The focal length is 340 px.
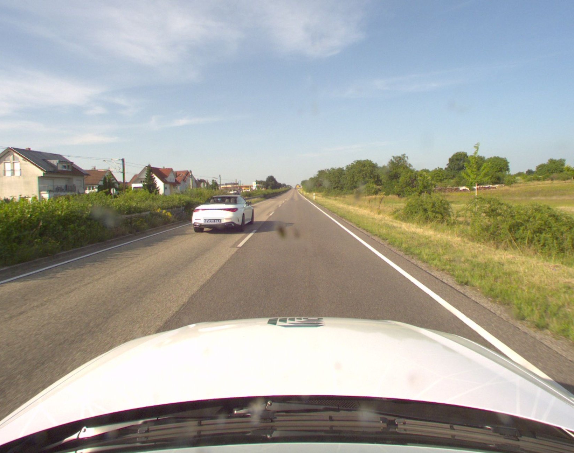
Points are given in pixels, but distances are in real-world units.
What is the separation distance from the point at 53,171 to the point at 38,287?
62.8 metres

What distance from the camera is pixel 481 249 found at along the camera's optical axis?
956 cm

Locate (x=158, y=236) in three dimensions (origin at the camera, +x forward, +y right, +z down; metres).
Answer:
(11.93, -4.44, 0.30)

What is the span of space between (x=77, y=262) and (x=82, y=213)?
2689 millimetres

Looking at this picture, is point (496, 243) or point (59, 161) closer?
point (496, 243)

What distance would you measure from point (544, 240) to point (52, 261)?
44.1 ft

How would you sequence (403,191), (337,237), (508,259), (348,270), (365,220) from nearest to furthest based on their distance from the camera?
(348,270)
(508,259)
(337,237)
(365,220)
(403,191)

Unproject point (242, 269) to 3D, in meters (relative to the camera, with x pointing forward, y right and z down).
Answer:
(6.65, -0.84, 0.80)

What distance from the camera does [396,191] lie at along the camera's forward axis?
51.8 m

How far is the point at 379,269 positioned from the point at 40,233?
7.95 meters

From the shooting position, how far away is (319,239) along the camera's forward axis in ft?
34.5

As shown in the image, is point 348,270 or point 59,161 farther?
point 59,161

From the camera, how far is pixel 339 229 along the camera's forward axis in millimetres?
12927

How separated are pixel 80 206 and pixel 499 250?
42.2ft

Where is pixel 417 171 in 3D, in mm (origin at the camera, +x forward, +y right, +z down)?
(48939, 19183, -8022)

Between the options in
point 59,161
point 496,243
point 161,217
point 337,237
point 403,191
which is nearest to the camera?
point 337,237

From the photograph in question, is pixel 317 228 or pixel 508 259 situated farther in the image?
pixel 317 228

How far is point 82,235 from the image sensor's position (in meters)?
9.33

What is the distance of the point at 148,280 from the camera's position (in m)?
6.07

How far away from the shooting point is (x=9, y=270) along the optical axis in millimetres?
6764

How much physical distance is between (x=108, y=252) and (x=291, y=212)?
1544cm

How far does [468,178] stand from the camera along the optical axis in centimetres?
2804

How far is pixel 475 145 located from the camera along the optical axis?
2739 cm
